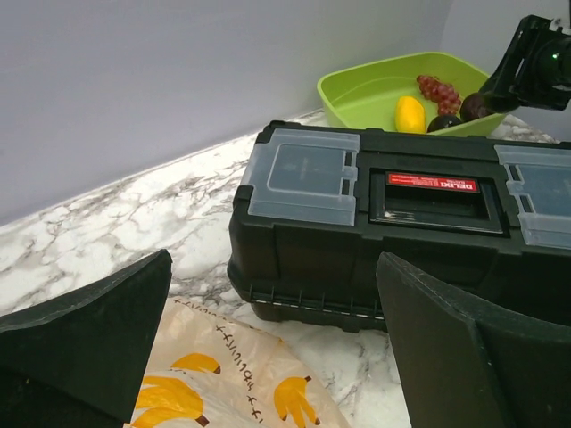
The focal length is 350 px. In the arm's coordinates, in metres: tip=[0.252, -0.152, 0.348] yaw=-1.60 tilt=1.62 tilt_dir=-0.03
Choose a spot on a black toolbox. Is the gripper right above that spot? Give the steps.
Black toolbox: pixel (473, 209)
Spot straight below the gripper: (293, 418)
Offset right in the image ≈ 0.185 m
Offset up in the image ≈ 0.154 m
Image right, in the arm's axes = (cos(yaw), sin(yaw)) = (cos(-1.60), sin(-1.60)) = (-0.029, -1.000)
Image up, in the arm's axes = (-sin(yaw), cos(yaw)) = (1.000, -0.029)
Move = offset right × image right + offset up × image up = 0.185 × (-0.029, -1.000) + 0.154 × (1.000, -0.029) = (0.149, -0.189) m
New position = tip + move = (0.252, -0.152) + (0.149, -0.189) = (0.401, -0.341) m
Distance to move = √(0.149² + (-0.189)²) = 0.241 m
Lined up (within 0.02 m)? 0.241 ≥ 0.02, so no
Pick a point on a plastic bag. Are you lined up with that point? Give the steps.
Plastic bag: pixel (219, 372)
Spot straight below the gripper: (293, 418)
Offset right in the image ≈ -0.075 m
Offset up in the image ≈ 0.037 m
Image right, in the arm's axes = (cos(yaw), sin(yaw)) = (cos(-1.60), sin(-1.60)) = (-0.029, -1.000)
Image up, in the arm's axes = (-sin(yaw), cos(yaw)) = (1.000, -0.029)
Move = offset right × image right + offset up × image up = -0.075 × (-0.029, -1.000) + 0.037 × (1.000, -0.029) = (0.039, 0.074) m
New position = tip + move = (0.252, -0.152) + (0.039, 0.074) = (0.291, -0.078) m
Distance to move = √(0.039² + 0.074²) = 0.084 m
Lined up (within 0.02 m)? 0.084 ≥ 0.02, so no
